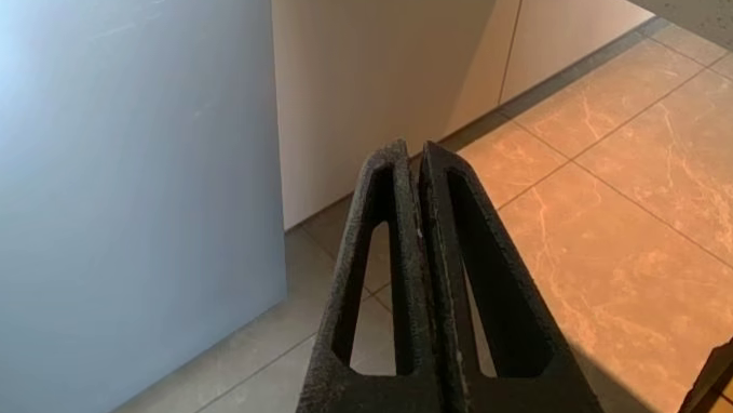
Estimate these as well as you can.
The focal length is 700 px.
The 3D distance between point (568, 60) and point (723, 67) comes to 0.47m.
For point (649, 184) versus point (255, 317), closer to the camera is point (255, 317).
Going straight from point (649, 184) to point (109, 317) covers 1.09m.
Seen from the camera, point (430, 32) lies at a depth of 1.18m.
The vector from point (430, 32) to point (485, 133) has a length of 0.42m.
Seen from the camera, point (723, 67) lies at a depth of 1.73m.
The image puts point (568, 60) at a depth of 1.57m.
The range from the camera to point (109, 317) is 0.94m.
